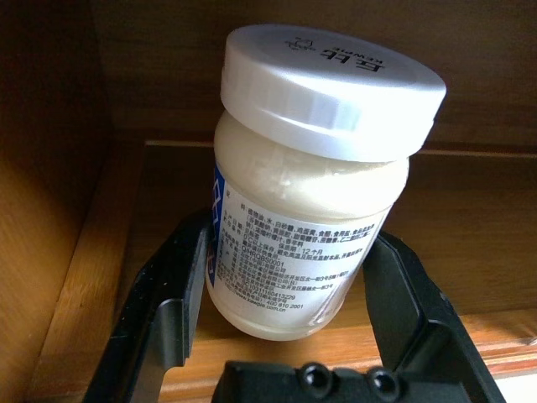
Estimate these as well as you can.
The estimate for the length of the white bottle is 93 mm.
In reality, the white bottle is 46 mm wide.
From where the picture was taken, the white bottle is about 62 mm away.
